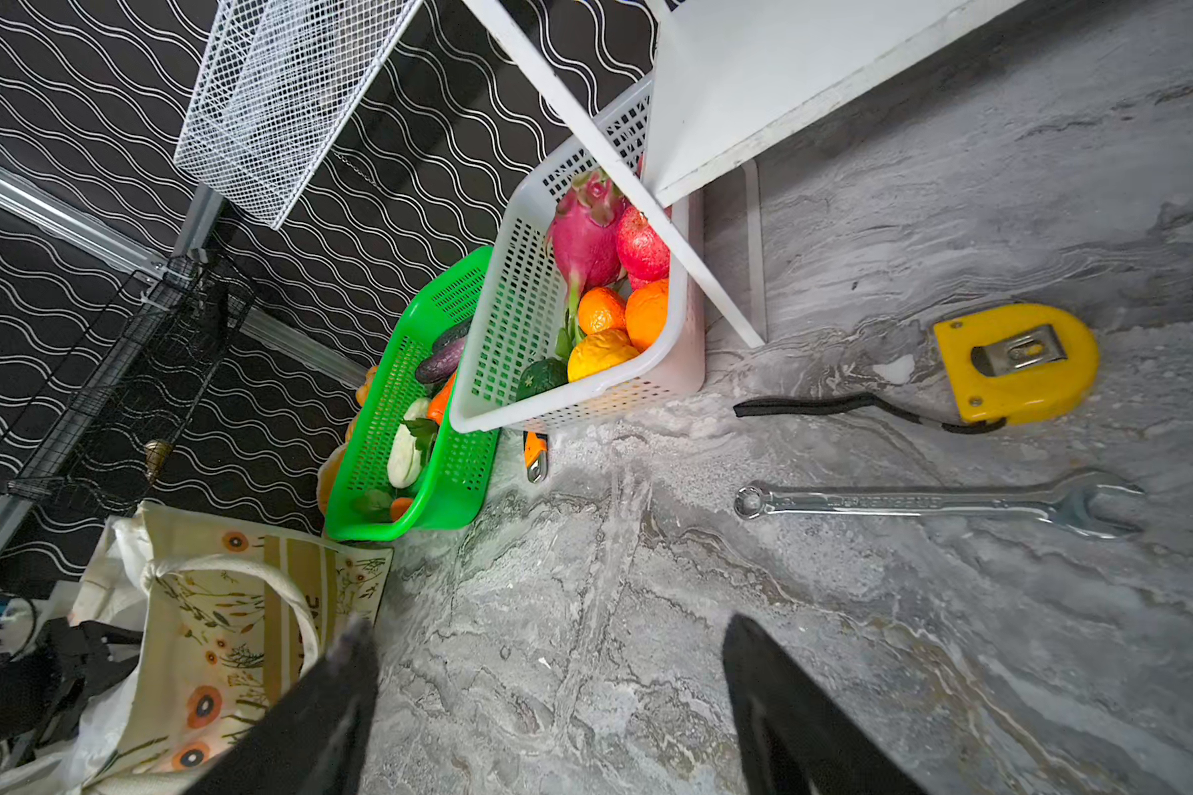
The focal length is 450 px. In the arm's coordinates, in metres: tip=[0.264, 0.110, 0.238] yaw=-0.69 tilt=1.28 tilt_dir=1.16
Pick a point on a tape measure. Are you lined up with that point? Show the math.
Tape measure: at (1016, 361)
Going straight down, the gripper lands at: (864, 726)
Offset right in the image ≈ 0.132 m
Offset up in the image ≈ 0.129 m
Image right, in the arm's axes = (cos(yaw), sin(yaw)) = (cos(-0.69), sin(-0.69)) = (0.771, -0.637)
Image up, in the arm's axes = (-sin(yaw), cos(yaw)) = (0.637, 0.771)
Move = offset right · image right + offset up · image up = 0.132 · (0.771, -0.637) + 0.129 · (0.637, 0.771) = (0.184, 0.015) m
Target = tip + move = (0.264, 0.110) + (0.184, 0.015) = (0.448, 0.125) m
Length of the move = √(0.184² + 0.015²) = 0.185 m
Lined up (within 0.02 m)? 0.185 ≥ 0.02, so no
